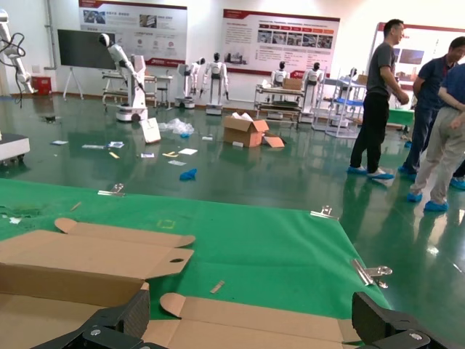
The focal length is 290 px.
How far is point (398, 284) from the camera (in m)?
1.67
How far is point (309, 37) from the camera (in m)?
5.57
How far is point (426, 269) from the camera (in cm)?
182.7
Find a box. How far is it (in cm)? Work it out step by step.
Position in the image: (245, 132)
Endpoints: (224, 130), (262, 134)
Span in pixels = sqrt((262 - 224)^2 + (134 - 130)^2) = 38 px
Actual span: about 60.0 cm
Distance = focal length * actual span / span in pixels = 290 * 60.0 / 38 = 457.9 cm
